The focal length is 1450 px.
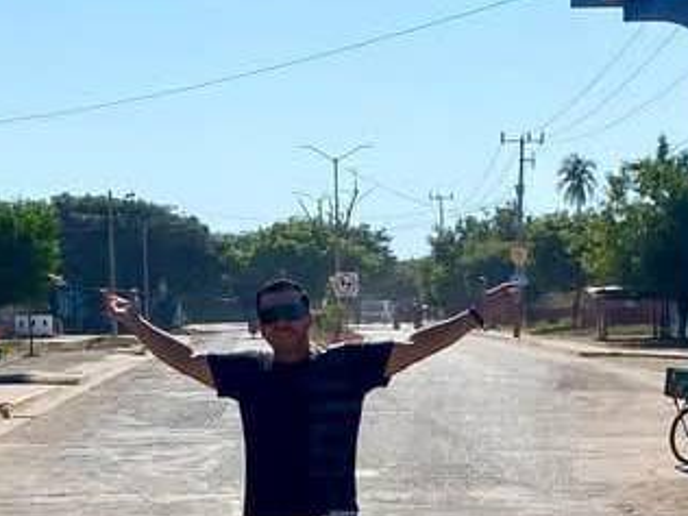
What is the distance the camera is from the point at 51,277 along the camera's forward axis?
1537 inches

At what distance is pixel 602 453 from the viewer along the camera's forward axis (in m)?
18.1

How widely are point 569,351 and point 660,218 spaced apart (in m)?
5.50

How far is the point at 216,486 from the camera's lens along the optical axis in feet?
49.2

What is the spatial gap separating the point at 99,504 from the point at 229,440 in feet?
20.1

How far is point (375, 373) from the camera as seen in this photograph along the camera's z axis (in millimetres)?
5223

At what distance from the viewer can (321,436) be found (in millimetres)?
5078

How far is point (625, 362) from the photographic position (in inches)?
1672

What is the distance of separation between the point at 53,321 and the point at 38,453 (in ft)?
191

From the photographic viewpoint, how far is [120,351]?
2267 inches

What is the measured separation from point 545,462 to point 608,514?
13.2 ft

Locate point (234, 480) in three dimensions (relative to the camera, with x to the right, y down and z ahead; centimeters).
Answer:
(-118, 238, 1555)

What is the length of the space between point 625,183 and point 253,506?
5309cm

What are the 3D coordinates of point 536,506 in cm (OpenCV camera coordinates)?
(179, 231, 1368)

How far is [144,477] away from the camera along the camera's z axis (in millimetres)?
15876

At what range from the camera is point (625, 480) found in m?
15.6

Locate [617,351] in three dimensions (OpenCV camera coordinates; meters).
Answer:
(9.08, 3.11, 48.81)
